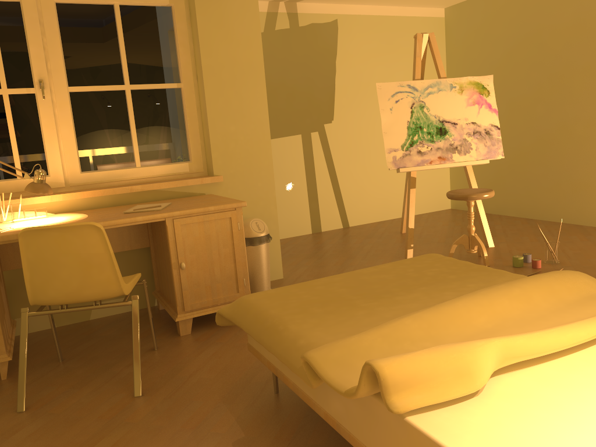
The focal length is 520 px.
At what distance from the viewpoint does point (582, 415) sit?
1.20 metres

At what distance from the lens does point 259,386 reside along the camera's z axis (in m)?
2.28

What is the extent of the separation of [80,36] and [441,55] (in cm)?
430

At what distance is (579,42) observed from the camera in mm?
4696

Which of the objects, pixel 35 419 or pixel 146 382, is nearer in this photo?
pixel 35 419

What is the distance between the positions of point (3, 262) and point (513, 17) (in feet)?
16.7

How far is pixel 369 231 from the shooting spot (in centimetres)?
548

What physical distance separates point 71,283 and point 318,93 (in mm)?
3796

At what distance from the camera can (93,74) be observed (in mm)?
3352

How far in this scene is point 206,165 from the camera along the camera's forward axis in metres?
3.75

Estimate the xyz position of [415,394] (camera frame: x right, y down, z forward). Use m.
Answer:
(0.29, 0.42, 1.27)

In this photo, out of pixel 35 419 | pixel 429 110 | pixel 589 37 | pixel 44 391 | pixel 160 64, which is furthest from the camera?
pixel 589 37

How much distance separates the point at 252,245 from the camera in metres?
3.50

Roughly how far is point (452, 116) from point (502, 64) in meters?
1.67

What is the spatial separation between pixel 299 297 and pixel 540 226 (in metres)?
3.76

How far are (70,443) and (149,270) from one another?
5.38 ft

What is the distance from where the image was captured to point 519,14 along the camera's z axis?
5211 mm

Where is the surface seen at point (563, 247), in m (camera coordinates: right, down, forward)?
(2.16, 0.19, 4.20)

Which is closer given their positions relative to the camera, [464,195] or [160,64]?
[160,64]

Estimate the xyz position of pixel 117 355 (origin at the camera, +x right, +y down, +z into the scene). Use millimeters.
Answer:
(-966, 704, 2758)

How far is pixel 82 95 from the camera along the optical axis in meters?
3.34

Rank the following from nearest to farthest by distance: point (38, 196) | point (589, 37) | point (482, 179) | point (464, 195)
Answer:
point (38, 196), point (464, 195), point (589, 37), point (482, 179)

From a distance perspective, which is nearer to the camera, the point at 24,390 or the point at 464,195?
the point at 24,390
